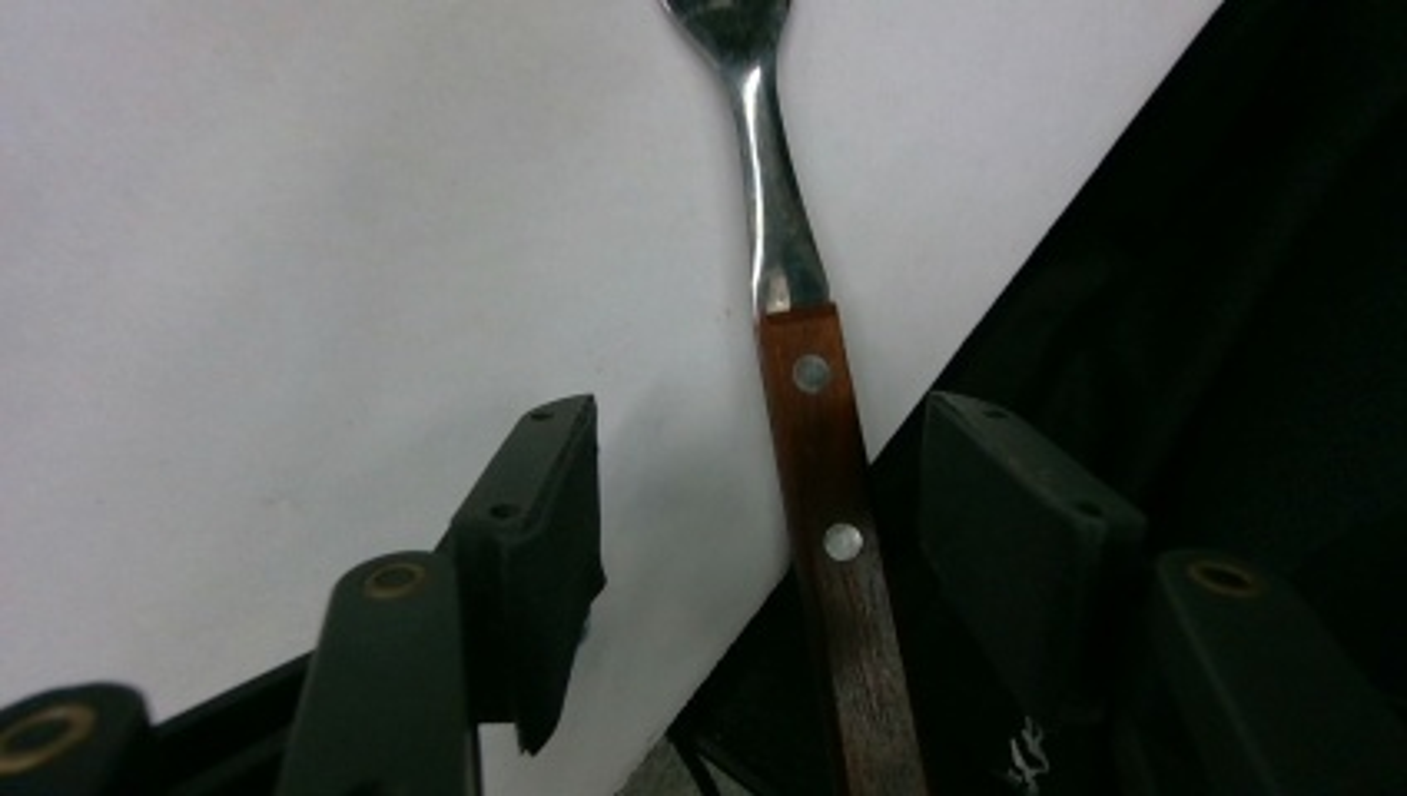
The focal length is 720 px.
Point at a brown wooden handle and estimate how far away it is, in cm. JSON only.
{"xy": [817, 442], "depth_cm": 10.0}
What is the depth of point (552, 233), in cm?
12.0
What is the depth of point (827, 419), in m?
0.102
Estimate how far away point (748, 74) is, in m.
0.116
